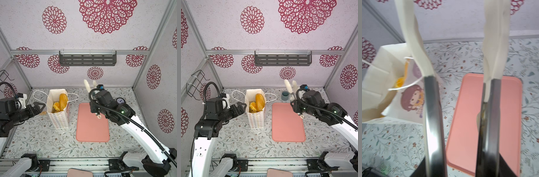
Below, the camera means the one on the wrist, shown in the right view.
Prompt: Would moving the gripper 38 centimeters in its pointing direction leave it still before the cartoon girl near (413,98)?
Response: No.

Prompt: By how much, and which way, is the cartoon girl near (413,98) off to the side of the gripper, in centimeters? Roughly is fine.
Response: 14 to the left

